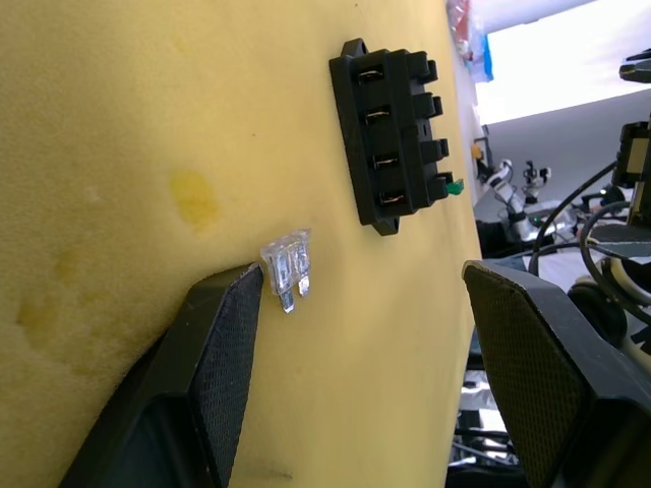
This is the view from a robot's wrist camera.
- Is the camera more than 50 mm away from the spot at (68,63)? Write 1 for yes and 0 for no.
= 1
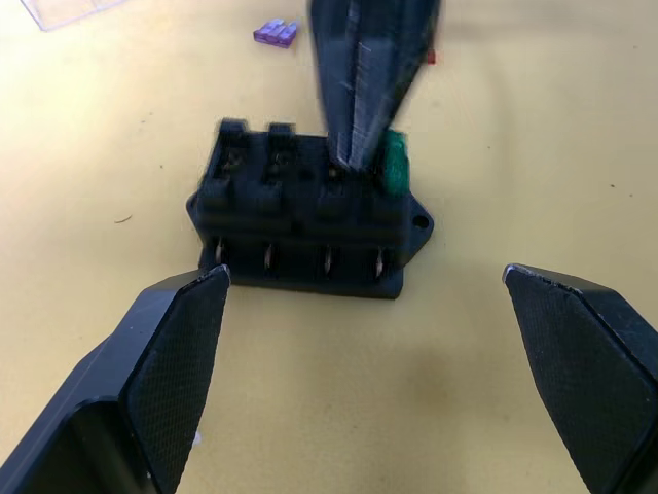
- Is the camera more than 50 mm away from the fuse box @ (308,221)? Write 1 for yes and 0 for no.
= 1
